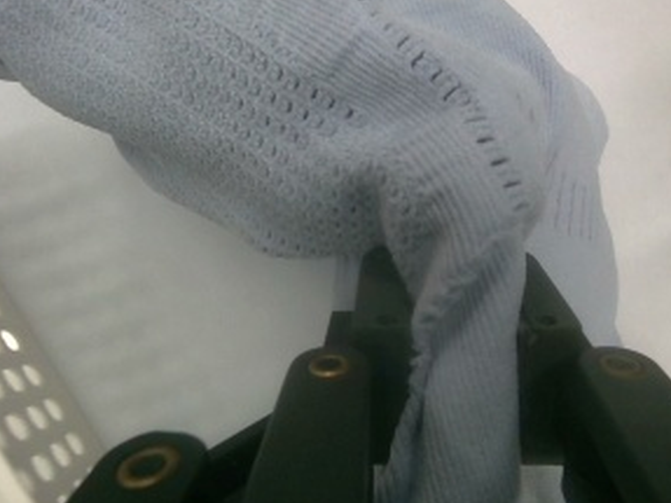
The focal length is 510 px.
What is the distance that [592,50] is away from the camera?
11.06 inches

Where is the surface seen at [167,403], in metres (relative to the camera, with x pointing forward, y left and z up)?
(0.228, 0.072, -0.066)

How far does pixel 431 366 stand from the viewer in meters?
0.081

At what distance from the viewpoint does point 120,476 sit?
59 millimetres

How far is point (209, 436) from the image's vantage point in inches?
9.04

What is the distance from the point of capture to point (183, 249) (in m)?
0.236

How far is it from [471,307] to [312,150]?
0.038 metres

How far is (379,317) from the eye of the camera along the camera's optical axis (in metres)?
0.081

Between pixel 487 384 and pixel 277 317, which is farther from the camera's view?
pixel 277 317

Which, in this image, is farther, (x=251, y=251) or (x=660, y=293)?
(x=660, y=293)

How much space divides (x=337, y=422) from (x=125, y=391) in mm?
192

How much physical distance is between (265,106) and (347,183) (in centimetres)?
2.0

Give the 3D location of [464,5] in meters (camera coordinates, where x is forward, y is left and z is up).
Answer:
(0.101, -0.026, 0.050)

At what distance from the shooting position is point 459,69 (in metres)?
0.083

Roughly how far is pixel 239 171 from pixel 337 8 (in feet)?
0.109

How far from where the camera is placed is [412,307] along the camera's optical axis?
84 millimetres

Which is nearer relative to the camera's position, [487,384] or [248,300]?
[487,384]

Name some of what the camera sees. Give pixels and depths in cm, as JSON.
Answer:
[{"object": "knit cloth", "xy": [368, 125], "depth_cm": 8.7}]
